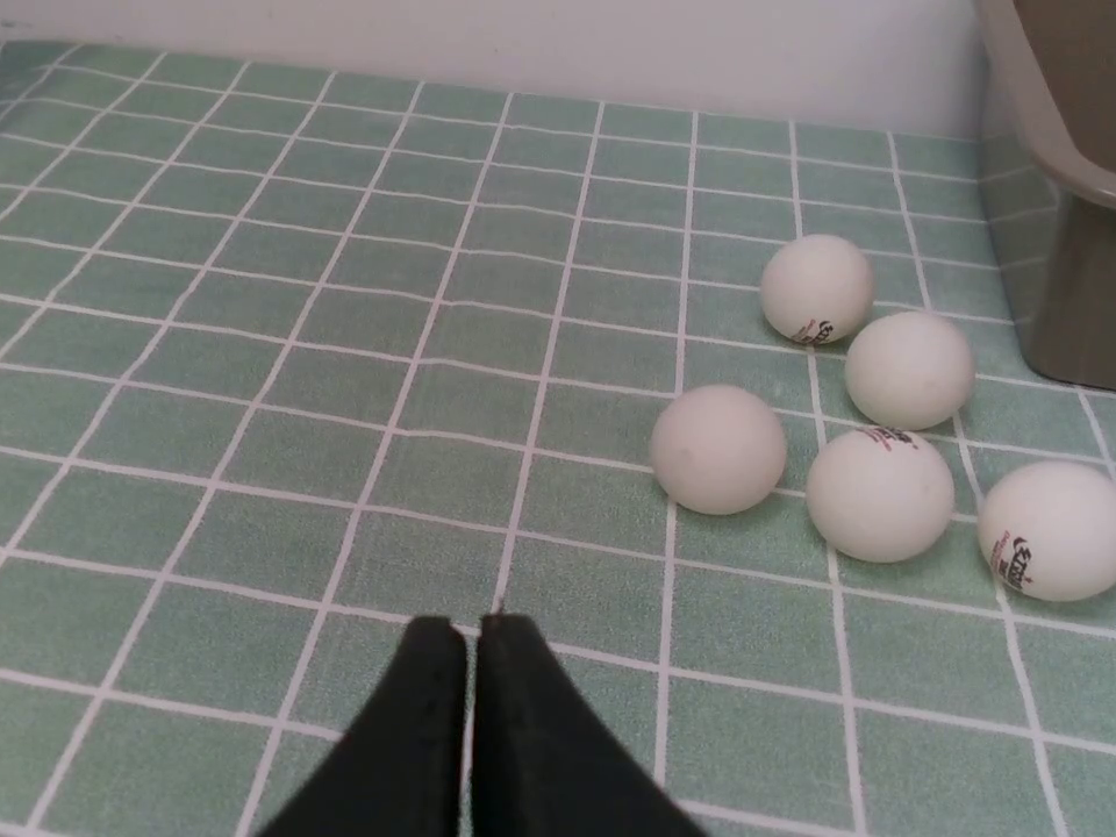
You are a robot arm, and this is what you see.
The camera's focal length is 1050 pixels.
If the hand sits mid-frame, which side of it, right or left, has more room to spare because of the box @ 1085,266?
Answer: left
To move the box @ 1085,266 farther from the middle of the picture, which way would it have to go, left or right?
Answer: right
